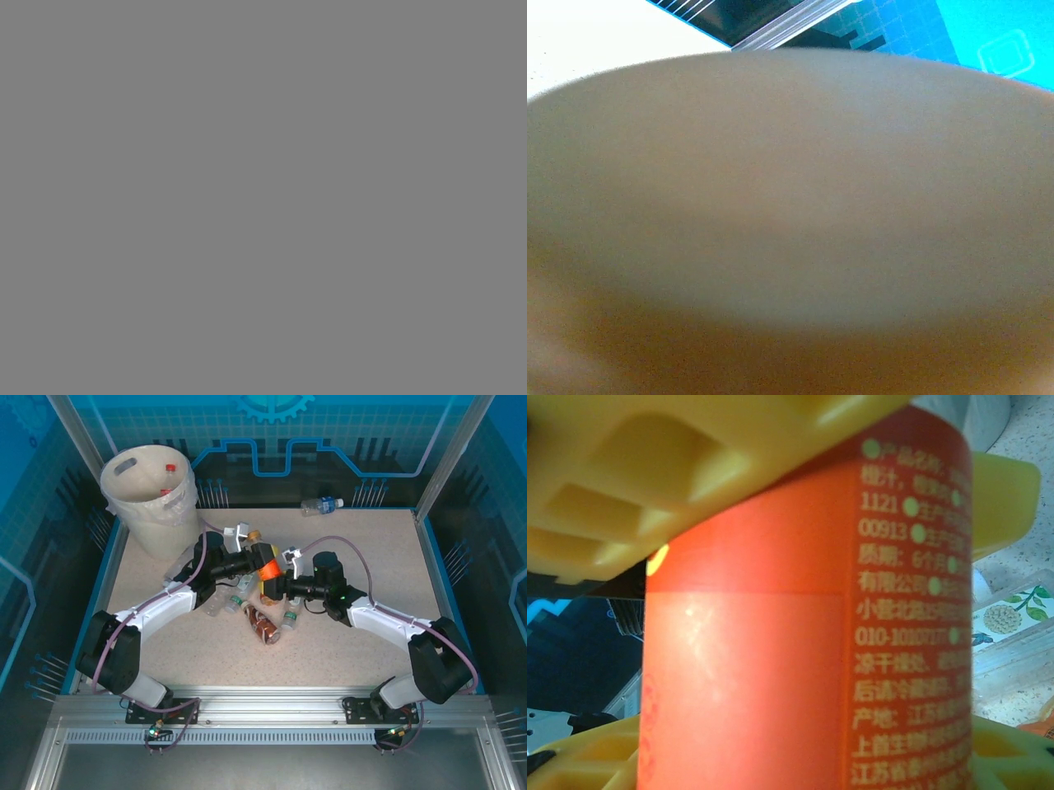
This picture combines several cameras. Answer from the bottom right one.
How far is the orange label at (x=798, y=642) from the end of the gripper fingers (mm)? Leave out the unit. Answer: 59
